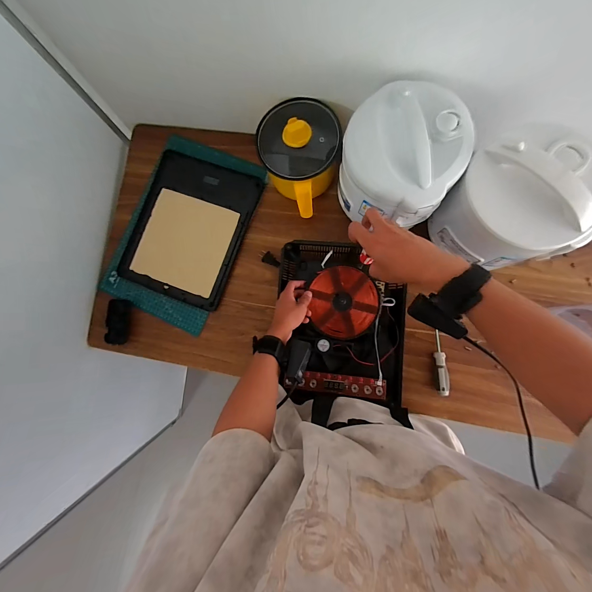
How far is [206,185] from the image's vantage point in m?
0.689

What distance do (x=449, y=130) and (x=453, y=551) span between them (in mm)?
516

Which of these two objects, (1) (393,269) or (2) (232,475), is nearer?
(2) (232,475)

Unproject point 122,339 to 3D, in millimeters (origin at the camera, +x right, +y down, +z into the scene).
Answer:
(-437, 111, 695)

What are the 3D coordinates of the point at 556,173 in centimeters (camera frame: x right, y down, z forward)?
(37.5, -17.7, 39.7)

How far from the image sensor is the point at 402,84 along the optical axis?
1.446ft

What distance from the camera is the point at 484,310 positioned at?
0.299 m

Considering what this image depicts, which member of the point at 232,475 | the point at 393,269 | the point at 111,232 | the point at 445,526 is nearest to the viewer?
the point at 445,526

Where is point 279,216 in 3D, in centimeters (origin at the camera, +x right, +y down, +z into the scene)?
(-4.0, -19.4, 67.5)

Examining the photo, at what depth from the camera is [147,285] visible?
2.234ft

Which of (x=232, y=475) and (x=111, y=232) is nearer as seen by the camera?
(x=232, y=475)

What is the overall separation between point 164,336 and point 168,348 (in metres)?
0.031

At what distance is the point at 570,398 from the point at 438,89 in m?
0.460

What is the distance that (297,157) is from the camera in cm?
64.0

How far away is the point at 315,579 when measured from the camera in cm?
17.8

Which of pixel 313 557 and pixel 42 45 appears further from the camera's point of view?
pixel 42 45

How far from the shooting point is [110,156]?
70.7 centimetres

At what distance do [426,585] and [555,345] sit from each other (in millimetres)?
233

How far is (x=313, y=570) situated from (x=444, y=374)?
19.37 inches

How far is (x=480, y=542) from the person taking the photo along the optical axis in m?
0.211

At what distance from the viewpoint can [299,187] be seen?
0.551 metres

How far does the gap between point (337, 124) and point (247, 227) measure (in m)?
0.294

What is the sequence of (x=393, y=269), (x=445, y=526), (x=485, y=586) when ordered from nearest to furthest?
(x=485, y=586)
(x=445, y=526)
(x=393, y=269)
